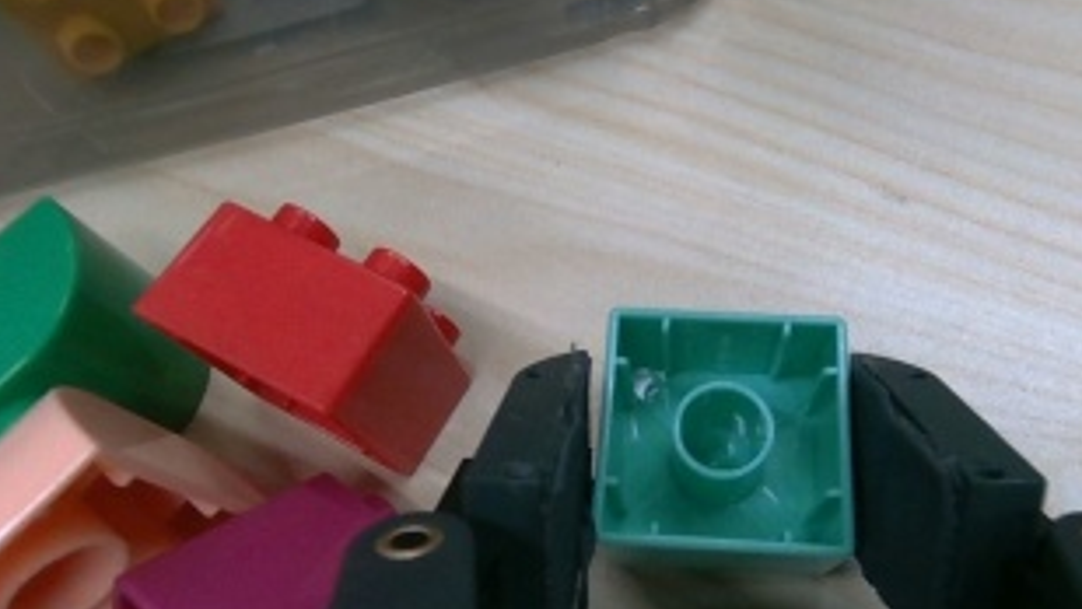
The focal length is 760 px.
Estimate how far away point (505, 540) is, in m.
0.070
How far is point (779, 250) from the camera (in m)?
0.133
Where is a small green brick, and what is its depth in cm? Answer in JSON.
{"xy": [723, 446], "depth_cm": 9.3}
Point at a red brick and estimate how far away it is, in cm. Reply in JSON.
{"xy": [299, 320], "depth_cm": 9.6}
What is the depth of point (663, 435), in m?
0.095
